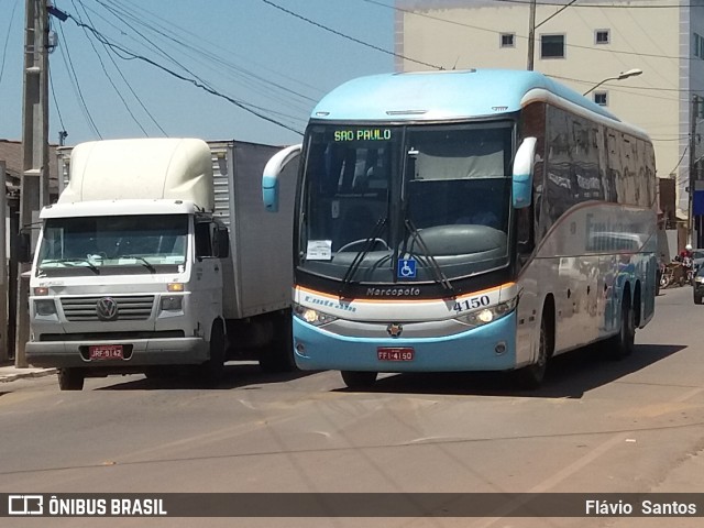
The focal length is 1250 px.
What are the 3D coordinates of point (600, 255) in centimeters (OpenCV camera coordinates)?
(354, -12, 1789)

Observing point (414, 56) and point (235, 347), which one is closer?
point (235, 347)

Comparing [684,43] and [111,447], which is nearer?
[111,447]

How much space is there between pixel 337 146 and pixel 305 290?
166 cm

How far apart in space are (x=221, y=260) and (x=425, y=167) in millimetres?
4125

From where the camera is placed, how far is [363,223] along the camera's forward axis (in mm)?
13789

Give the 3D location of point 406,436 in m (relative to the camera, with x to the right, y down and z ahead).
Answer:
(0.50, 1.58, 11.51)

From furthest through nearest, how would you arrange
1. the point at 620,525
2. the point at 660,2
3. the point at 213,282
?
the point at 660,2 → the point at 213,282 → the point at 620,525

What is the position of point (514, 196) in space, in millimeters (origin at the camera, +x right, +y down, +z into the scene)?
(1705, -711, 13188)

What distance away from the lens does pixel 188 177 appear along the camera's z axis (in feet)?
53.5

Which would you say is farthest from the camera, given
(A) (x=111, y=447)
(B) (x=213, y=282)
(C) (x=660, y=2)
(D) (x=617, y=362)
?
(C) (x=660, y=2)

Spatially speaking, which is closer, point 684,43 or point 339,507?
point 339,507

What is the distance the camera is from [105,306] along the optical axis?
15.3m

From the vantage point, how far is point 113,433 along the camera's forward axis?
40.0 feet

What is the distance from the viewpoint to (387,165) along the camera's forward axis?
45.2 feet

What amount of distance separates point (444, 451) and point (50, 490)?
11.0 ft

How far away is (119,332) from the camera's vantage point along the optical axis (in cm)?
1542

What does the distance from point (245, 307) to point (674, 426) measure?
271 inches

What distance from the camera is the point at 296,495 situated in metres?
8.82

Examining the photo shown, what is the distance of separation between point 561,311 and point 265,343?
4.68 meters

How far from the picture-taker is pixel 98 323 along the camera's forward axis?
1537cm

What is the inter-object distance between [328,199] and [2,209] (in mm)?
8869

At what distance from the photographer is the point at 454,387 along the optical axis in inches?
604
